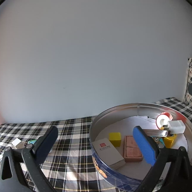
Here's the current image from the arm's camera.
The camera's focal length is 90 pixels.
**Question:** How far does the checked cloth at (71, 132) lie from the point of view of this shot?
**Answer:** 11.1 in

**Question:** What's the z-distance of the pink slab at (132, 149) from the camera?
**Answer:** 6.2 in

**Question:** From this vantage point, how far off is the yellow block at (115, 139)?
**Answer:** 7.5 in

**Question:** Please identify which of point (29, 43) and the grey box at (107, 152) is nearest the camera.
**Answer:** the grey box at (107, 152)

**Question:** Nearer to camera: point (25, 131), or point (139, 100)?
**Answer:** point (25, 131)

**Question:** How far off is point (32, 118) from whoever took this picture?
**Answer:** 14.1 in

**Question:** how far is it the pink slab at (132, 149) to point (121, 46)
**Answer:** 14.4 in

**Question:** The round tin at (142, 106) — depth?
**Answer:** 11.4 in

